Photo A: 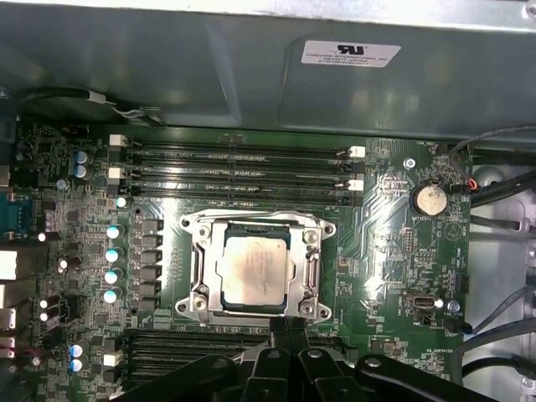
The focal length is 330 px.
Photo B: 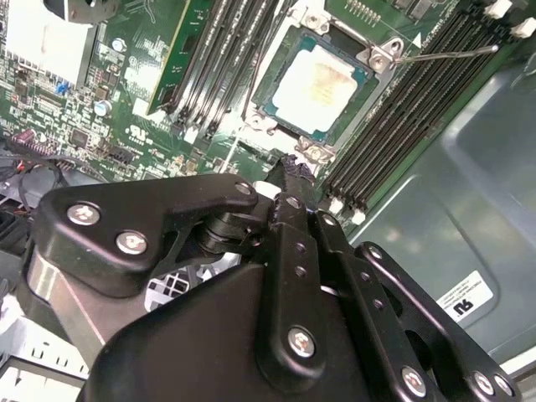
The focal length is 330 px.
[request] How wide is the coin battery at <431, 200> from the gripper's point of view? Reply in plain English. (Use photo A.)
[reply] The coin battery at <431, 200>: about 0.024 m.
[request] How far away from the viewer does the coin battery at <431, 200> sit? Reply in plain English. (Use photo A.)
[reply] The depth is 0.216 m.
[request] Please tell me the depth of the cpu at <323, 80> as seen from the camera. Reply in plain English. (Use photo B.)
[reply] About 0.204 m.
